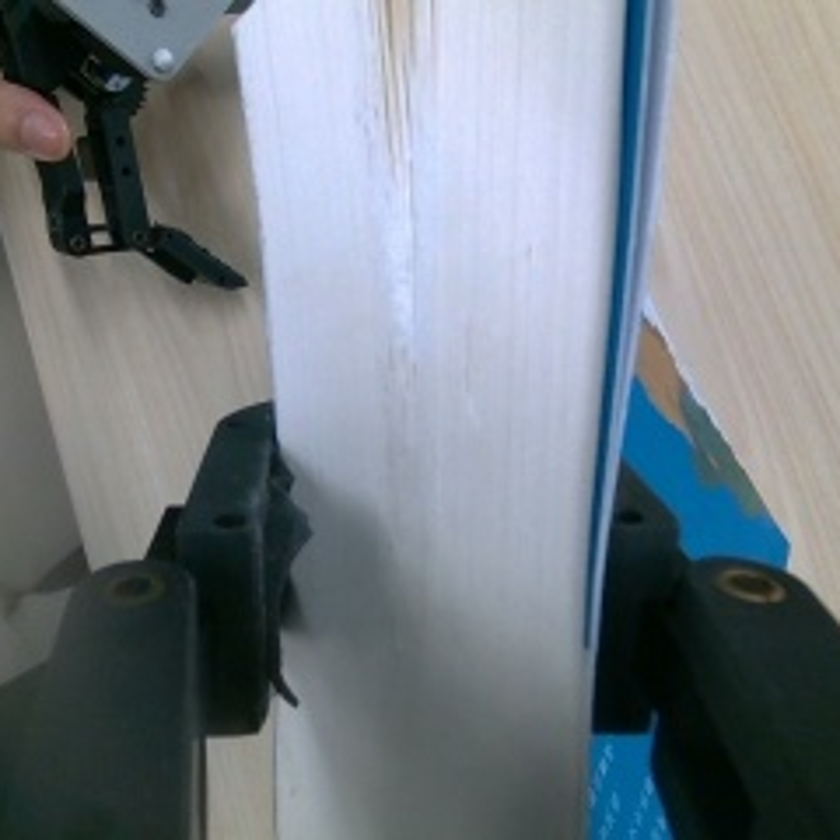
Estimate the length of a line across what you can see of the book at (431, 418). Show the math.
Real size ≈ 3.8 cm
Edge pixels: (281, 418), (621, 418)
Size in pixels = 621 − 281 = 340 px
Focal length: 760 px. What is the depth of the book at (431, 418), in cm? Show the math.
Distance = focal length × real size / size in pixels = 760 × 3.8 / 340 = 8.5 cm
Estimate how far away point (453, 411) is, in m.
0.080
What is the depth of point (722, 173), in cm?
30.6
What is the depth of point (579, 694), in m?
0.081
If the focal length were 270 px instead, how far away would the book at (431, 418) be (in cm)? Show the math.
Distance = focal length × real size / size in pixels = 270 × 3.8 / 340 = 3.0 cm
